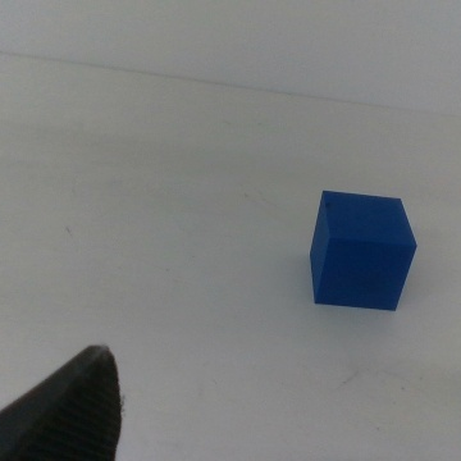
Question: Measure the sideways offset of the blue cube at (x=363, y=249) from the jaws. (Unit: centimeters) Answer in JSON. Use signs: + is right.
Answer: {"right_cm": 4.7}

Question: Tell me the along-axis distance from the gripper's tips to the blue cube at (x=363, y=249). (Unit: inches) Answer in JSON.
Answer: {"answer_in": 8.1}

